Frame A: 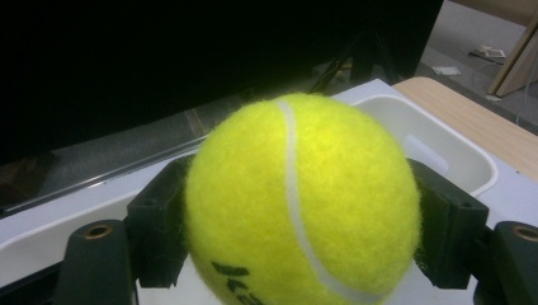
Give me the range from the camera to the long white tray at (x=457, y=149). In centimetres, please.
18.0

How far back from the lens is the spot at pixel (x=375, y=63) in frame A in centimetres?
136.6

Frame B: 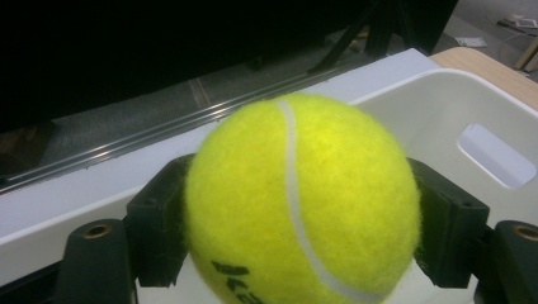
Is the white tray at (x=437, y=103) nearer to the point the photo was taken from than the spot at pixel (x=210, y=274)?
No

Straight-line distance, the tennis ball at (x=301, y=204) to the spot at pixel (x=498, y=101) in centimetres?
14.6

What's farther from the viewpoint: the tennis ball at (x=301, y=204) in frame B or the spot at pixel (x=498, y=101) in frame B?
spot at pixel (x=498, y=101) in frame B

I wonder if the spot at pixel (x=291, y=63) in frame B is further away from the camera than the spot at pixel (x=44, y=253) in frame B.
Yes

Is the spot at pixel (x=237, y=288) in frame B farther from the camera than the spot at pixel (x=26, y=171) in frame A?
No

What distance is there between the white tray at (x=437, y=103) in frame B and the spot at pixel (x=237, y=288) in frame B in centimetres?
16.2

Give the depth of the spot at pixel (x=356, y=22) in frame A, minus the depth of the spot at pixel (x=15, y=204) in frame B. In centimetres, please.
99.4

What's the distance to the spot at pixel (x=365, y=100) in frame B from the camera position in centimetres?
14.4

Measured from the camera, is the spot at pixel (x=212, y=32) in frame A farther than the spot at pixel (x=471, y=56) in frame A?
No

